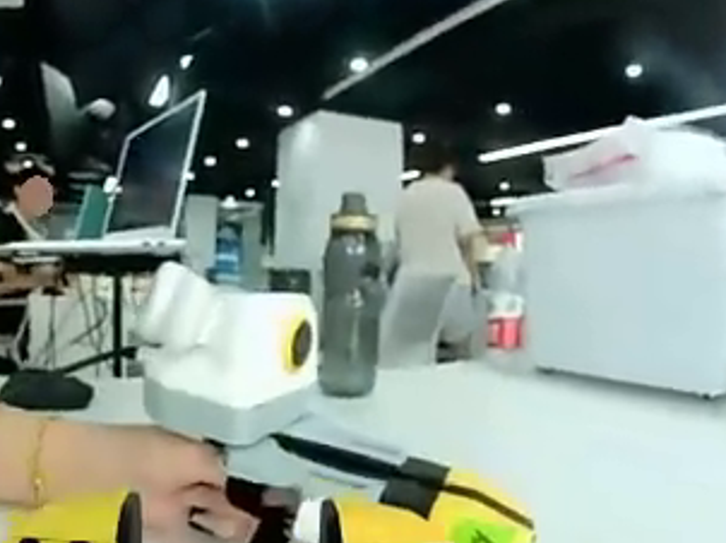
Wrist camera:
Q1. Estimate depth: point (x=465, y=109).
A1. About 5.053 m.

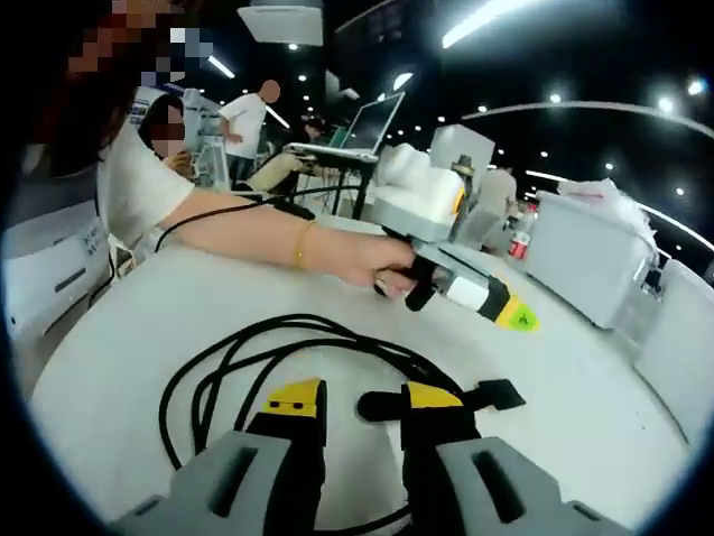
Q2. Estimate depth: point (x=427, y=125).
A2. About 4.538 m.

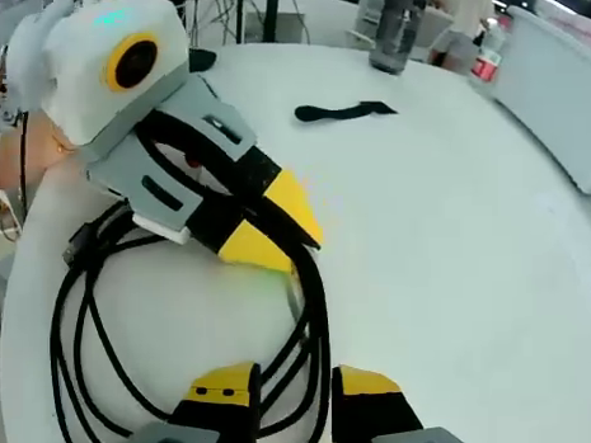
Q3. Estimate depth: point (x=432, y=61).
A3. About 1.991 m.

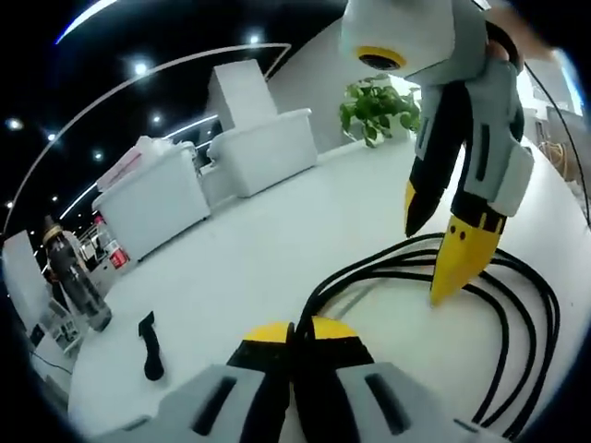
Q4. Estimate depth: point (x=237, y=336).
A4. About 0.130 m.

